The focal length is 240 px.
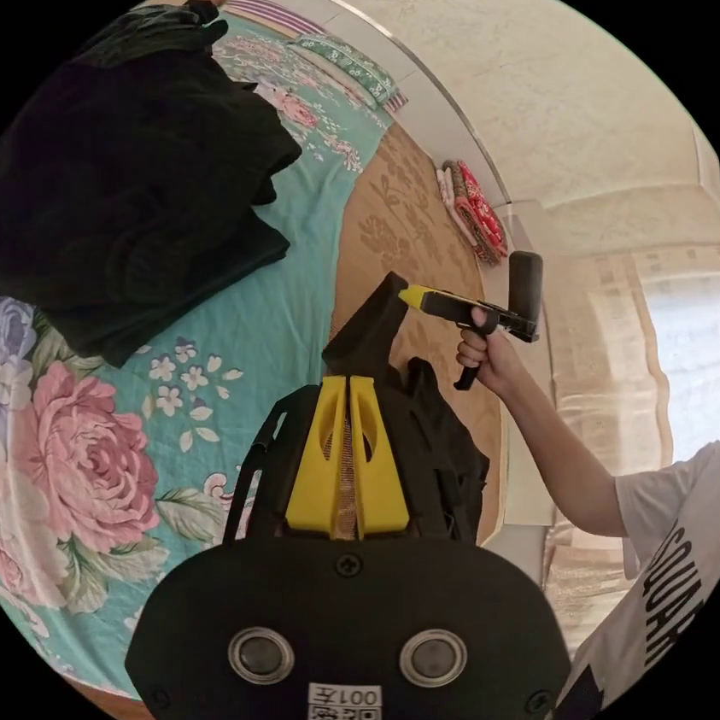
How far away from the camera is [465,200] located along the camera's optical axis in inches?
48.56

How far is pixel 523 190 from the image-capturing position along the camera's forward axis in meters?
1.56

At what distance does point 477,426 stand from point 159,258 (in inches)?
38.53

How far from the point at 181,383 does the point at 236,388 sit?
0.06 metres

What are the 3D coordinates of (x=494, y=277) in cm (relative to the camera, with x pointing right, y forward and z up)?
(98.6, 158.5, 62.5)

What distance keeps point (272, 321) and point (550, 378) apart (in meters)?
1.52

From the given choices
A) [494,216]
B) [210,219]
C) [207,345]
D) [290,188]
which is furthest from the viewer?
[494,216]

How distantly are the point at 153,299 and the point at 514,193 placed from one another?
257.4cm

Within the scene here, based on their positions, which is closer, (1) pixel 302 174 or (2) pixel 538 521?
(1) pixel 302 174

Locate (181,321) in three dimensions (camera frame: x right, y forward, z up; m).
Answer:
(-0.192, 0.218, 0.045)

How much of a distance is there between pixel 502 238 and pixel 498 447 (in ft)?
4.71

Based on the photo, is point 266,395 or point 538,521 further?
point 538,521

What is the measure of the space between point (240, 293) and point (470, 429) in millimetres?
805

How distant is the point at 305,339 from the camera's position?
334mm

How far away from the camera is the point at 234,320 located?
266 millimetres

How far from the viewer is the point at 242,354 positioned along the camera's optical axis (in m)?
0.27

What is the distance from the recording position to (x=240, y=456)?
0.23 meters

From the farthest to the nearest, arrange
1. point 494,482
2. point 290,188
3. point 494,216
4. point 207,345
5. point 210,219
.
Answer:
point 494,216, point 494,482, point 290,188, point 207,345, point 210,219

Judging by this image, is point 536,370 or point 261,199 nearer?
point 261,199

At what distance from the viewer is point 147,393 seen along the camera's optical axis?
17.6cm

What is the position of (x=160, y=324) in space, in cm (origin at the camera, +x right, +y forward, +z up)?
(-18.7, 18.0, 3.8)

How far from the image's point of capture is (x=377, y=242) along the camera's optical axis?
58.5cm

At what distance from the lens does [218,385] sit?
235mm
